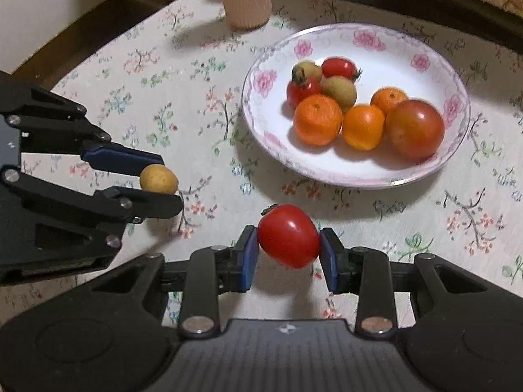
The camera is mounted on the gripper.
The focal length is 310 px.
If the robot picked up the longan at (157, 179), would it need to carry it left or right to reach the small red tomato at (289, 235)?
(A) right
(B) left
A

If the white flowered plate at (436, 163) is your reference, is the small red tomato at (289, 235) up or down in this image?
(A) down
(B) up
A

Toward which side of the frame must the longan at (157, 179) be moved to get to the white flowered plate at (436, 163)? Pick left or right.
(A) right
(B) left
A

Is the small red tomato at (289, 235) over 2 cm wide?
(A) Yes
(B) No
A

